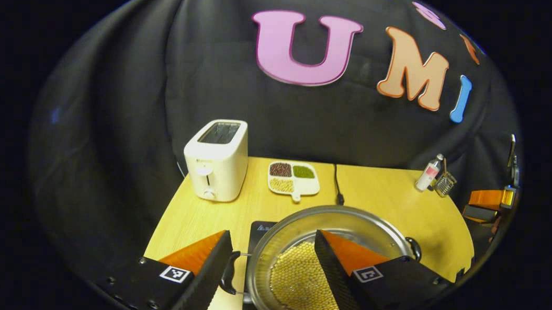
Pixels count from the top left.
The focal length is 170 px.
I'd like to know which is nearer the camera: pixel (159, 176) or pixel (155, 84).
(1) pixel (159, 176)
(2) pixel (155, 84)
(2)
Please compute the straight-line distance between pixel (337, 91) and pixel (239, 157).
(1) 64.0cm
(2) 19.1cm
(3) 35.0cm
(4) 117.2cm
(3)
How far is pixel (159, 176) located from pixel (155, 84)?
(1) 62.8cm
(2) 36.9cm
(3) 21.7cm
(2)
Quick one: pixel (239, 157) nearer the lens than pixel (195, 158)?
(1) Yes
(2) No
(2)
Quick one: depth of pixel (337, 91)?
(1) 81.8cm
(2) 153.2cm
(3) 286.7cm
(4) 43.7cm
(4)
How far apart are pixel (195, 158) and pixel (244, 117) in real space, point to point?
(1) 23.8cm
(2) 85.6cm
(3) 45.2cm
(1)
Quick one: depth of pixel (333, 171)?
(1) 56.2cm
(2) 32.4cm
(1)
